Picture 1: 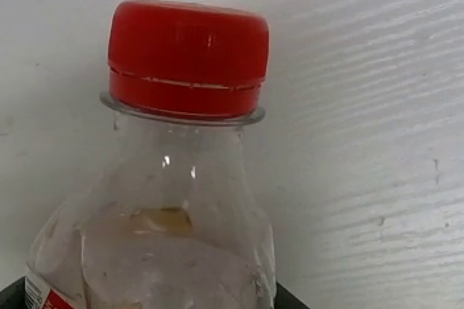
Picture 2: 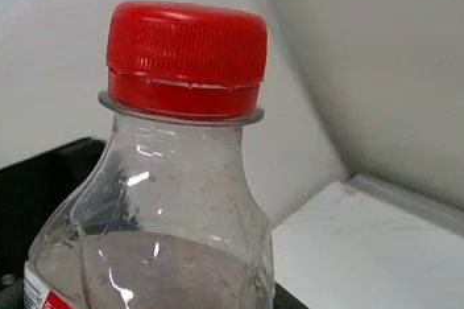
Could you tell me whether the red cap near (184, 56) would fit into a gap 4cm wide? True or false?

true

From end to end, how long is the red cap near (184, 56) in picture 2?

3.0cm

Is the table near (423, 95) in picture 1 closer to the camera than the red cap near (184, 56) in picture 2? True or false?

false

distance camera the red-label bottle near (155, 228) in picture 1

10.2cm

